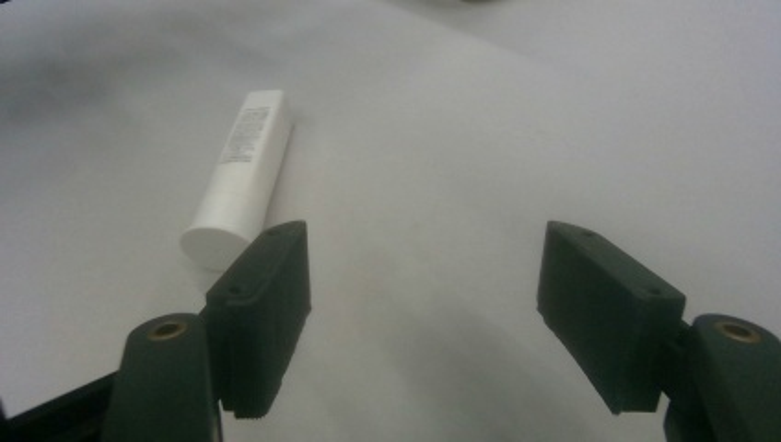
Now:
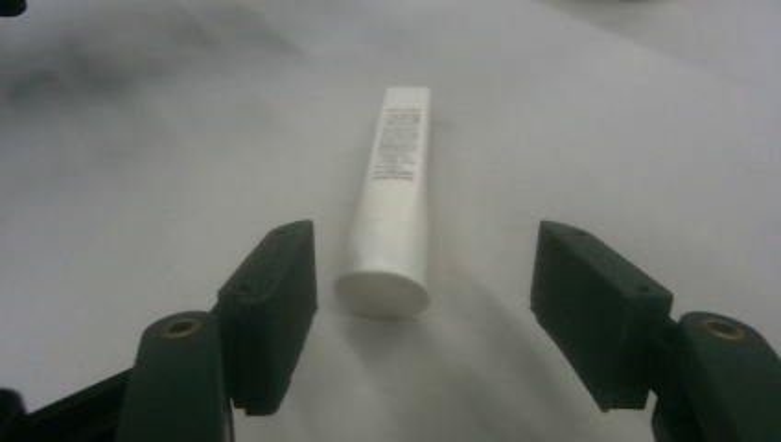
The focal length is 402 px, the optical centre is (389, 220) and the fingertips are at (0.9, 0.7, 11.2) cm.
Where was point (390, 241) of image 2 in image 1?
[224, 206]
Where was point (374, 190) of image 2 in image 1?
[220, 171]
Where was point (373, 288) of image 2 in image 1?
[212, 242]
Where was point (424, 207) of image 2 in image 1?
[261, 182]
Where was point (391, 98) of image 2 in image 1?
[250, 100]
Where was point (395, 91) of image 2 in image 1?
[254, 94]
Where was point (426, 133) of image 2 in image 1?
[271, 126]
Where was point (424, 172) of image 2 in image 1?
[266, 156]
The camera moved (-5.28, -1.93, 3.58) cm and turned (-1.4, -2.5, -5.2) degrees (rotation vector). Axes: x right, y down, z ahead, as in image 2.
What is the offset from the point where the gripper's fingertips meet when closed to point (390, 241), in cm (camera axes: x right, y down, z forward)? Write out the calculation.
In image 1: (224, 206)
Lens distortion: small
Without the rotation = (224, 206) rotated by (1.4, 2.5, 5.2) degrees = (246, 183)
Shift in x = 246 − 390 = -144 px
Pixels from centre = 246 − 389 = -143 px
Depth = (focal length × move right − pixels from centre × move ahead) ÷ shift = (402 × (-5.28) − (-143) × 3.58) ÷ (-144) = (-2122.56 − (-511.94)) ÷ (-144) = -1610.62 ÷ (-144) = 11.2 cm
Right of the camera = (x − centre x) × depth ÷ focal length = (390 − 389) × 11.2 ÷ 402 = 0.0 cm
Down from the camera = (y − centre y) × depth ÷ focal length = (241 − 220) × 11.2 ÷ 402 = 0.6 cm
Offset = (right, down, depth) − fingertips = (0.0, 0.6, 11.2) − (0.9, 0.7, 11.2) = (-0.9, -0.1, 0.0) cm
Between the fingers? yes
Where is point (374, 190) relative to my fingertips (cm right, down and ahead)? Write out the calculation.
In image 1: (220, 171)
Lens distortion: small
Without the rotation = (220, 171) rotated by (1.4, 2.5, 5.2) degrees = (245, 148)
Shift in x = 245 − 374 = -129 px
Pixels from centre = 245 − 389 = -144 px
Depth = (focal length × move right − pixels from centre × move ahead) ÷ shift = (402 × (-5.28) − (-144) × 3.58) ÷ (-129) = (-2122.56 − (-515.52)) ÷ (-129) = -1607.04 ÷ (-129) = 12.5 cm
Right of the camera = (x − centre x) × depth ÷ focal length = (374 − 389) × 12.5 ÷ 402 = -0.5 cm
Down from the camera = (y − centre y) × depth ÷ focal length = (190 − 220) × 12.5 ÷ 402 = -0.9 cm
Offset = (right, down, depth) − fingertips = (-0.5, -0.9, 12.5) − (0.9, 0.7, 11.2) = (-1.4, -1.6, 1.3) cm
Between the fingers? no
